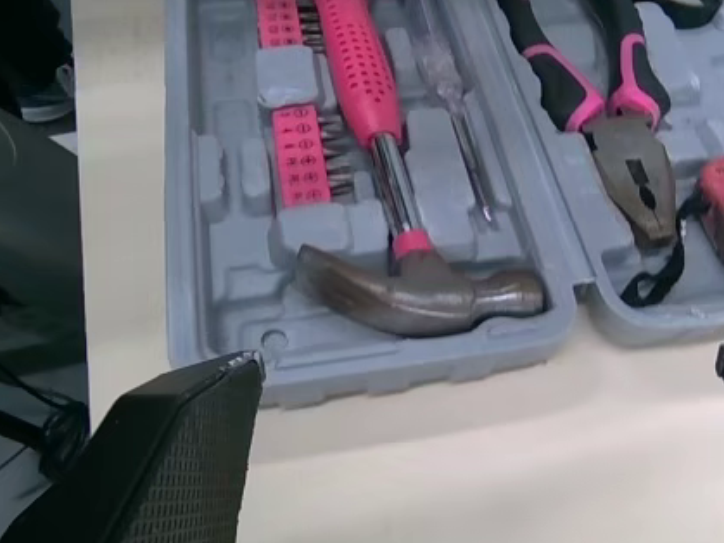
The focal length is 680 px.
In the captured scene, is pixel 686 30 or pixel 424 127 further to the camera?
pixel 686 30

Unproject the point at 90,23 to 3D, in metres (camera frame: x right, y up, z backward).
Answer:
(-0.115, 0.105, -0.308)

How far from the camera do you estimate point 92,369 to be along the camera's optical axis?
0.702 feet

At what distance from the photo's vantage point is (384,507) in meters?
0.186

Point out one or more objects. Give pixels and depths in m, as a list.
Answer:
- thin screwdriver (450, 97): 0.260 m
- pink-handled hammer (391, 201): 0.231 m

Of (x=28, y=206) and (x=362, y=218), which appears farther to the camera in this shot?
(x=28, y=206)

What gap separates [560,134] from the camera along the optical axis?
0.250 m

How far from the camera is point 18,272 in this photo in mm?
380

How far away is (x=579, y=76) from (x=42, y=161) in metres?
0.289

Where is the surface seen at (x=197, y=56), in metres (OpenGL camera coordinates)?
(-0.063, 0.084, -0.278)

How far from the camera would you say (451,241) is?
0.221 metres

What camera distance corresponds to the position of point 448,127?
25.0 cm

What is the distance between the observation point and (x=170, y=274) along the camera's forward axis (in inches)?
8.48

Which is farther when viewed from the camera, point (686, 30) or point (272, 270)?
point (686, 30)

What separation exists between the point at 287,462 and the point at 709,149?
0.187m

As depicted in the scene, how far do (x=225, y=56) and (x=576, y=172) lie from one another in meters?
0.145

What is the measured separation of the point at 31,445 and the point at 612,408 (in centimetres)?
84.6

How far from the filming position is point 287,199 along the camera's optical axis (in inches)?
9.09
